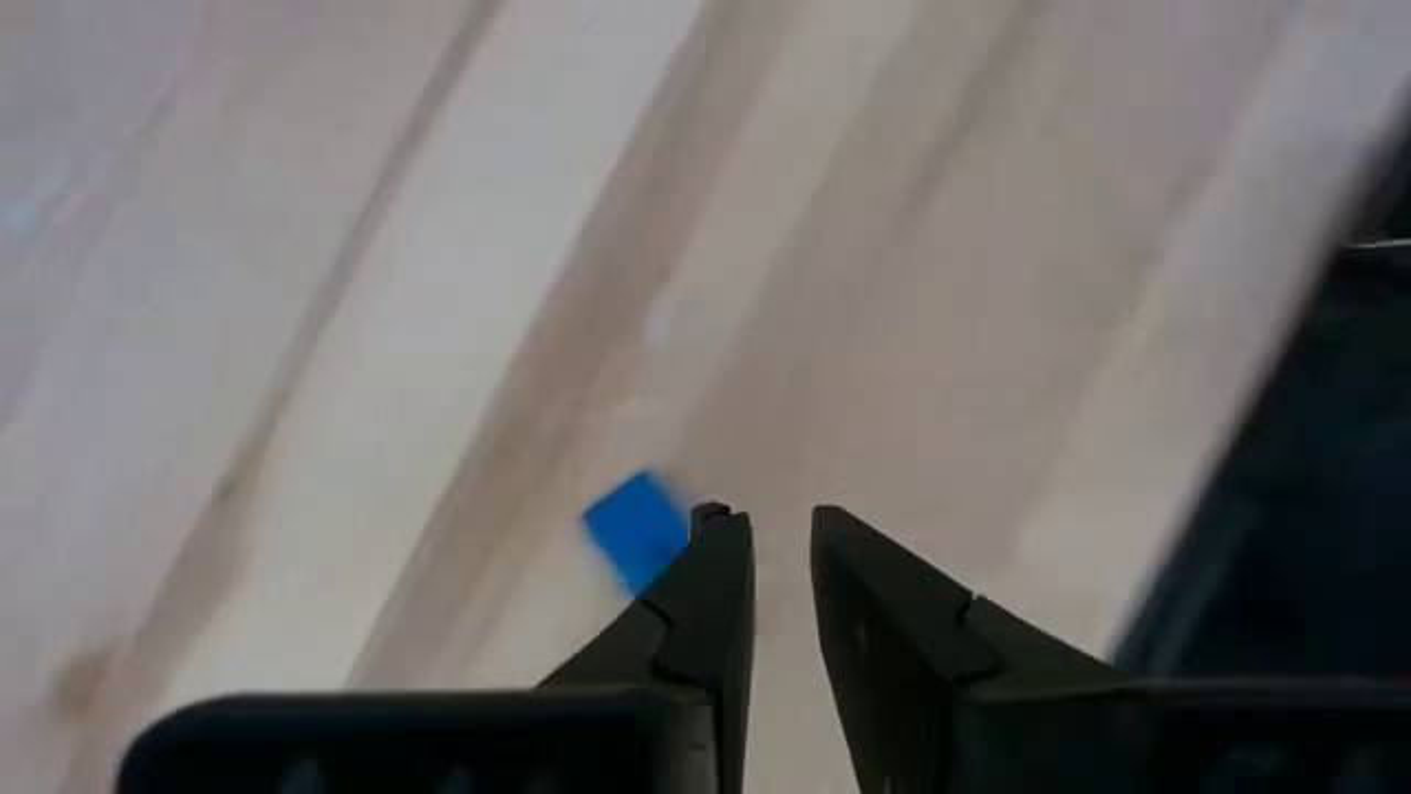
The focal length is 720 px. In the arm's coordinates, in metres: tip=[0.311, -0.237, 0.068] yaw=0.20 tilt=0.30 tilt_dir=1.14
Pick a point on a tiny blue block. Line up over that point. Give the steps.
Tiny blue block: at (636, 530)
Spot straight below the gripper: (697, 447)
Offset right in the picture ~ -0.017 m
Offset up in the picture ~ -0.019 m
Picture right, in the arm's axes = (cos(yaw), sin(yaw)) = (cos(0.20), sin(0.20)) = (0.980, 0.199)
Picture up, in the arm's axes = (-sin(yaw), cos(yaw)) = (-0.199, 0.980)
Move = offset right * picture right + offset up * picture up = -0.017 * (0.980, 0.199) + (-0.019) * (-0.199, 0.980) = (-0.013, -0.022) m
Goal = tip + move = (0.311, -0.237) + (-0.013, -0.022) = (0.298, -0.259) m
Distance to move = sqrt((-0.013)**2 + (-0.022)**2) = 0.026 m
Lined up before moving (within 0.02 m)? 0.026 >= 0.02, so no
